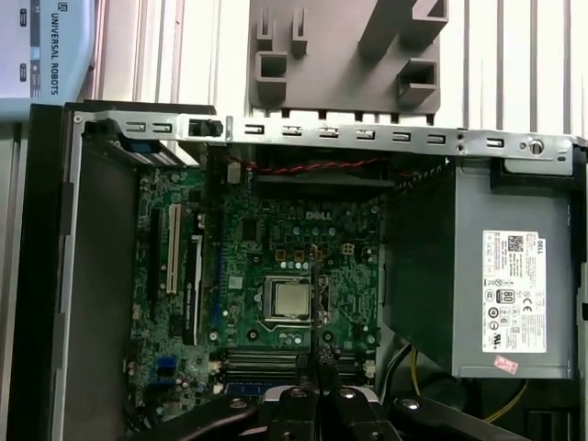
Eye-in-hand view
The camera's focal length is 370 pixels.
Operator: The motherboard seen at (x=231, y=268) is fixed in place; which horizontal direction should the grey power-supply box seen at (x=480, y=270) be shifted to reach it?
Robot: Left.
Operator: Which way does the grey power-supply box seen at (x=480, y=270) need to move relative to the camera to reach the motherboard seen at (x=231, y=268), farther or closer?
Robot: Farther.
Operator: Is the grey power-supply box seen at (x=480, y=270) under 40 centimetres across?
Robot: Yes.
